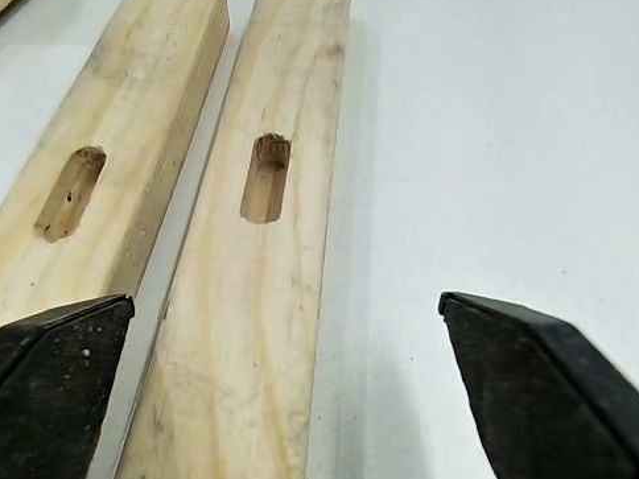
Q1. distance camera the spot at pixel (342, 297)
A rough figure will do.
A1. Roughly 5in.

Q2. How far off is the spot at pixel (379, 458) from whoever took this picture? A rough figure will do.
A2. Roughly 4in.

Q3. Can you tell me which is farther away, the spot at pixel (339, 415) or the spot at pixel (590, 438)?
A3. The spot at pixel (339, 415).

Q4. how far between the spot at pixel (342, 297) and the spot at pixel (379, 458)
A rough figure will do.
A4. Roughly 2in.

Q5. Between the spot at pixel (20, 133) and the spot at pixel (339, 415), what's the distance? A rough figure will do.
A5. Roughly 6in.

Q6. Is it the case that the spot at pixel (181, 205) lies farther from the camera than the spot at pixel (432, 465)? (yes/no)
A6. Yes.

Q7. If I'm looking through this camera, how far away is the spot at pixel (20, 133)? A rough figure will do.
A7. Roughly 6in.

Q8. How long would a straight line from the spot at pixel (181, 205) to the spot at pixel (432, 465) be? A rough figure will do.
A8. Roughly 5in.

